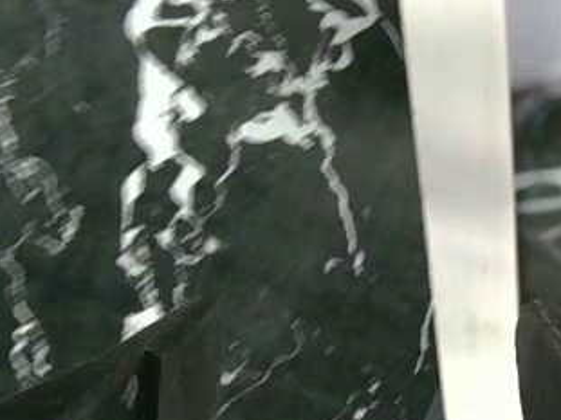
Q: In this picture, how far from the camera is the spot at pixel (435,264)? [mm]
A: Approx. 180 millimeters
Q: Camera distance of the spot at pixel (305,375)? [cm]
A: Approx. 24.7 centimeters
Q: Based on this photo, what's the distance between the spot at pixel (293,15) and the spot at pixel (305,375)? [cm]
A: Approx. 11.5 centimeters
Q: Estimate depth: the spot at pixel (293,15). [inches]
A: Approx. 7.3 inches
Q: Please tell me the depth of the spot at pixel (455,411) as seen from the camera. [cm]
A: Approx. 20.2 centimeters
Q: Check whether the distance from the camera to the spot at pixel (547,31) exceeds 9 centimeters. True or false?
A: True
